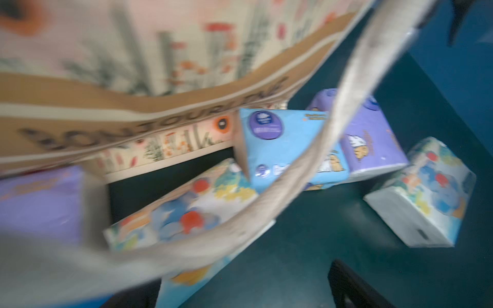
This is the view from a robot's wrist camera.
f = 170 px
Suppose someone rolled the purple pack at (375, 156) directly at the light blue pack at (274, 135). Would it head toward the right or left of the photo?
left
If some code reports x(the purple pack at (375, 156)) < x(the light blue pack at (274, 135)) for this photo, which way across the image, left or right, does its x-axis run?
left
